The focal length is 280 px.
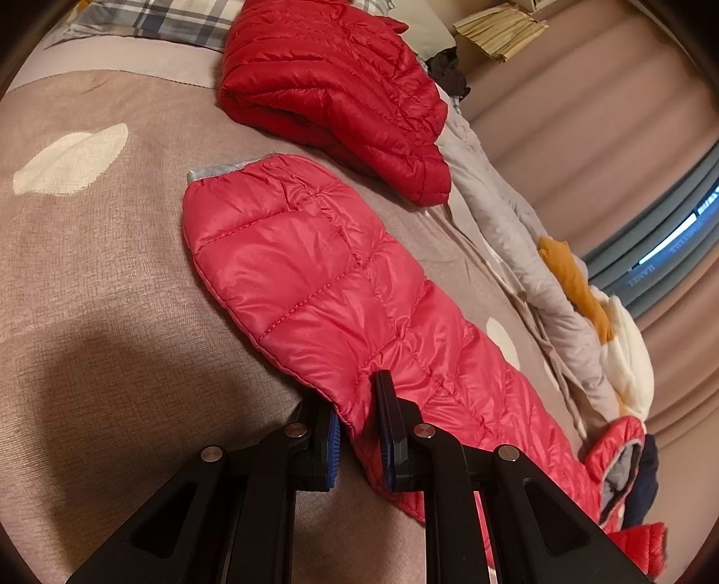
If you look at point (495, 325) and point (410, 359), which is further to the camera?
point (495, 325)

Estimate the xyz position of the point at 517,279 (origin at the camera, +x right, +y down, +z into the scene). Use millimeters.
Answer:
(270, -50, 416)

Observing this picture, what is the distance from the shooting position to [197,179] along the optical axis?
4.05 inches

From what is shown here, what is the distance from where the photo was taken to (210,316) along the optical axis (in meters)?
0.09

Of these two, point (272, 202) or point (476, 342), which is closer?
point (272, 202)

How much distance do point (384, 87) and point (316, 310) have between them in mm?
255

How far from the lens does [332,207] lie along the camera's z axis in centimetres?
11.6

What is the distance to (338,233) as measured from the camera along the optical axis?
11.2cm

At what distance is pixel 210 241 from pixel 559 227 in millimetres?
1285

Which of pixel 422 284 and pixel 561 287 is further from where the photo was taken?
pixel 561 287

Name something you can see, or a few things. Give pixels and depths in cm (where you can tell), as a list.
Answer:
- folded darker red puffer jacket (332, 76): 14.2 cm
- brown dotted bedspread (90, 269)
- plaid pillow (170, 17)
- grey quilt (508, 215): 46.8 cm

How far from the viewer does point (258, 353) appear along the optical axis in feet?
0.31

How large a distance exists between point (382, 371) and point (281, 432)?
46 mm

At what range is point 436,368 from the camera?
12.6 cm

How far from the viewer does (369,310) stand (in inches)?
4.30

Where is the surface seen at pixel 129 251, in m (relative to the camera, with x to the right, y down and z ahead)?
(-0.081, -0.020, 0.071)

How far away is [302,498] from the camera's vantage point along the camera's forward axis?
2.98 inches

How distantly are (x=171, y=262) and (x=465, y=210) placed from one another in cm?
44.1
